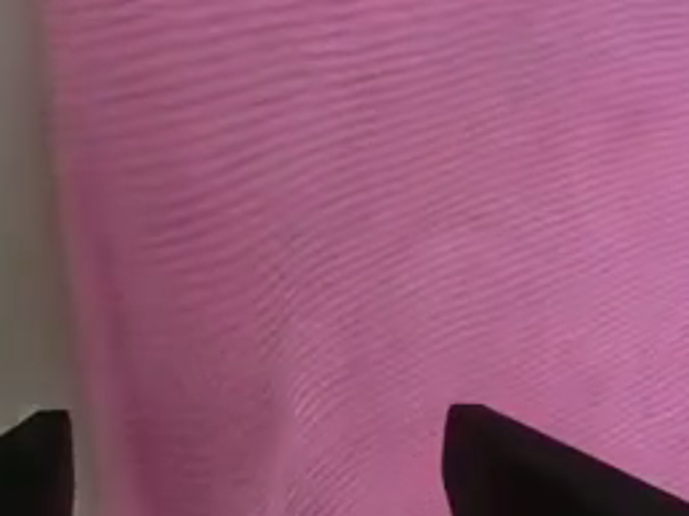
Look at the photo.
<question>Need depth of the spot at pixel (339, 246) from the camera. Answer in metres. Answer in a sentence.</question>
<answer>The camera is 0.140 m from the spot at pixel (339, 246).</answer>
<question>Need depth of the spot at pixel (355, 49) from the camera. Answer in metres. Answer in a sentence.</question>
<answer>The camera is 0.135 m from the spot at pixel (355, 49).</answer>
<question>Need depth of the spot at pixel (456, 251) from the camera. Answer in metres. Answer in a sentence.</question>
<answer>The camera is 0.159 m from the spot at pixel (456, 251).</answer>
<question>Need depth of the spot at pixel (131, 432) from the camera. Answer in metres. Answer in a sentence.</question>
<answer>The camera is 0.122 m from the spot at pixel (131, 432).</answer>
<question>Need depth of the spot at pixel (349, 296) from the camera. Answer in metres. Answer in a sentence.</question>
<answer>The camera is 0.144 m from the spot at pixel (349, 296).</answer>
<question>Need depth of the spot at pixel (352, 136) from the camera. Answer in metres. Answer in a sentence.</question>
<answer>The camera is 0.138 m from the spot at pixel (352, 136).</answer>
